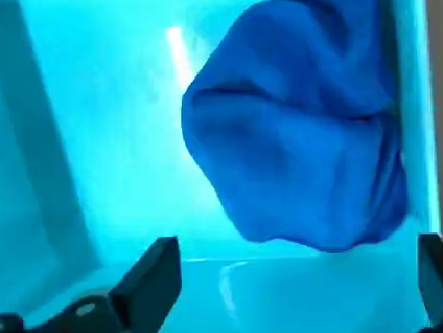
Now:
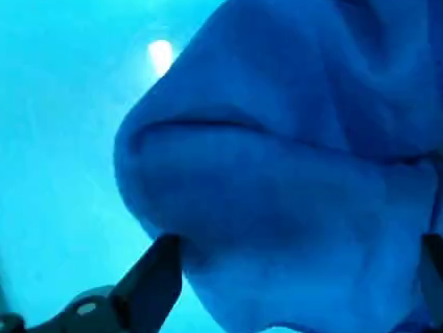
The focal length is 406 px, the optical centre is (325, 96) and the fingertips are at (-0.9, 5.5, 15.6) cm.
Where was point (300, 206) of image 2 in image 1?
[293, 147]
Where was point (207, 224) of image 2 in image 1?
[236, 160]
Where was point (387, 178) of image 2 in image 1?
[350, 131]
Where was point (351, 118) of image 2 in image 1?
[325, 90]
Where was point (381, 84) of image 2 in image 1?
[346, 69]
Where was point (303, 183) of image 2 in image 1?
[295, 132]
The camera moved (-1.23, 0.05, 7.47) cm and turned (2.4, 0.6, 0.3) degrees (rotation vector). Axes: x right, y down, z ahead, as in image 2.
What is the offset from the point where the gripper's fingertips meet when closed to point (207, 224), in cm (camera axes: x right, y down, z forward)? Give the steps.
Same point in image 1: (236, 160)
Lens distortion: small
With the camera's turn undone = (236, 160) rotated by (-2.4, -0.6, -0.3) degrees = (231, 178)
Disparity in y = 178 - 224 = -46 px
Pixels from centre = 178 - 96 = 82 px
Depth = (focal length * move down - pixels from centre * move ahead) / disparity = (406 * 0.05 - 82 * 7.47) / (-46) = (20.3 - 612.54) / (-46) = -592.24 / (-46) = 12.9 cm
Right of the camera = (x - centre x) * depth / focal length = (207 - 325) * 12.9 / 406 = -3.7 cm
Down from the camera = (y - centre y) * depth / focal length = (224 - 96) * 12.9 / 406 = 4.1 cm
From the fingertips = (right, down, depth) - fingertips = (-3.7, 4.1, 12.9) - (-0.9, 5.5, 15.6) = (-2.8, -1.4, -2.7) cm
Would the fingertips close on that exact spot? maybe
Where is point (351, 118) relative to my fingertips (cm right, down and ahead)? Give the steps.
Same point in image 1: (325, 90)
Lens distortion: small
With the camera's turn undone = (325, 90) rotated by (-2.4, -0.6, -0.3) degrees = (321, 107)
Disparity in x = 321 - 351 = -30 px
Pixels from centre = 321 - 325 = -4 px
Depth = (focal length * move right - pixels from centre * move ahead) / disparity = (406 * (-1.23) - (-4) * 7.47) / (-30) = (-499.38 - (-29.88)) / (-30) = -469.5 / (-30) = 15.7 cm
Right of the camera = (x - centre x) * depth / focal length = (351 - 325) * 15.7 / 406 = 1.0 cm
Down from the camera = (y - centre y) * depth / focal length = (118 - 96) * 15.7 / 406 = 0.9 cm
From the fingertips = (right, down, depth) - fingertips = (1.0, 0.9, 15.7) - (-0.9, 5.5, 15.6) = (1.9, -4.6, 0.1) cm
Would the fingertips close on that exact spot? no
